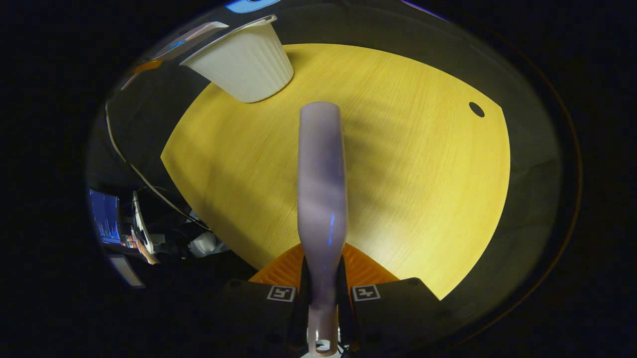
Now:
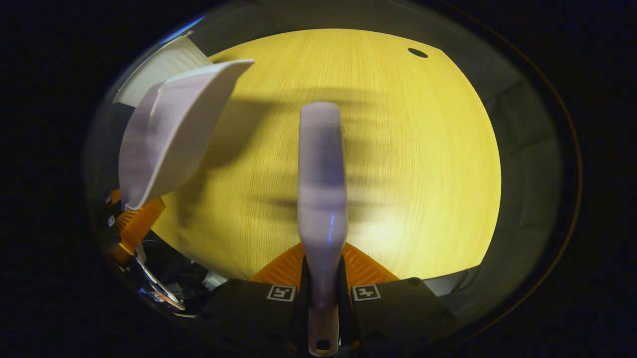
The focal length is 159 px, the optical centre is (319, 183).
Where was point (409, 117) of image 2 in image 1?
[431, 162]
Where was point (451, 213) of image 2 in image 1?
[431, 251]
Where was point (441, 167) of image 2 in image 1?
[439, 211]
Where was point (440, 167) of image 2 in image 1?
[438, 211]
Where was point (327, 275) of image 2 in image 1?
on the gripper
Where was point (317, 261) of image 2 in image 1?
on the gripper
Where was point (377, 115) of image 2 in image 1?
[405, 153]
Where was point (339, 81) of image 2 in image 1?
[387, 114]
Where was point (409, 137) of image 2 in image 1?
[423, 179]
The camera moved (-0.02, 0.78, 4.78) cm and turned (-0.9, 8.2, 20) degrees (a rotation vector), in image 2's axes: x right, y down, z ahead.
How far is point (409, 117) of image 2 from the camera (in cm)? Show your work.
Same point in image 1: (431, 162)
Lens distortion: too large to triangulate
Estimated depth ~ 16.0 cm
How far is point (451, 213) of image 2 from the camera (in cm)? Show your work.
Same point in image 1: (431, 251)
Lens distortion: too large to triangulate
Estimated depth ~ 14.6 cm
